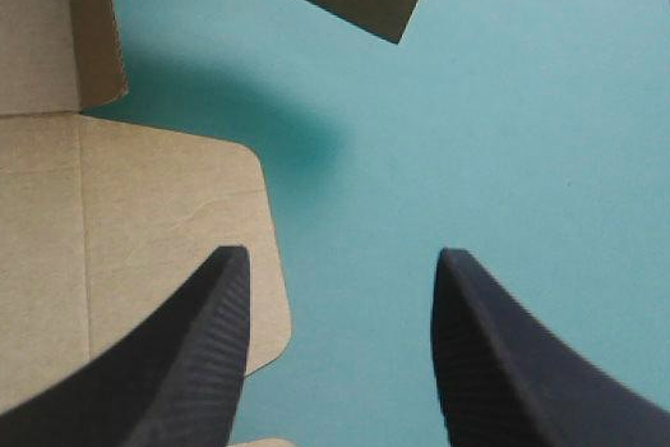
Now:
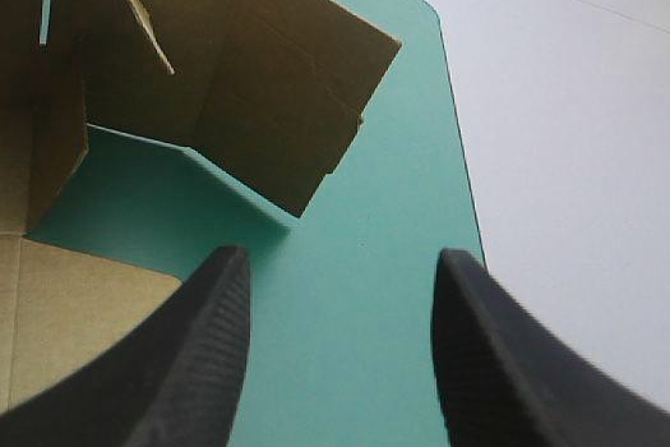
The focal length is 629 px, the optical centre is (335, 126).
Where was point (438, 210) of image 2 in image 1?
[657, 149]
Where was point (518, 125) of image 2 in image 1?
out of view
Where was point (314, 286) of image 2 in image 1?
[512, 238]
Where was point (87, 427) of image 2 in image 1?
on the gripper
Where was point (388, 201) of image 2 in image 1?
[595, 138]
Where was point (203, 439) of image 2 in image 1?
on the gripper
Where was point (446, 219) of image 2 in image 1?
[667, 160]
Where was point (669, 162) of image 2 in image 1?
out of view
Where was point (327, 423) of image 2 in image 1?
hidden
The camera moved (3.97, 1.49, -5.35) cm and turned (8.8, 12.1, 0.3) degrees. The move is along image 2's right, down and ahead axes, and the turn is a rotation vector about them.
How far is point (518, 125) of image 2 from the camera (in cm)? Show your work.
Match in image 1: out of view, so can't triangulate
Depth ≈ 62.3 cm
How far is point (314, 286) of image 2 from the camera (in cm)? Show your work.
Match in image 1: (512, 238)
Lens distortion: small
Corrected for the turn = (512, 238) rotated by (-8.8, -12.1, -0.3) degrees = (379, 335)
Disparity in x = 379 - 314 = 65 px
Pixels from centre = 379 - 335 = 44 px
Depth = (focal length · move right - pixels from centre · move ahead) / disparity = (629 · 3.97 - 44 · (-5.35)) / 65 = (2497.13 - (-235.4)) / 65 = 2732.53 / 65 = 42.0 cm
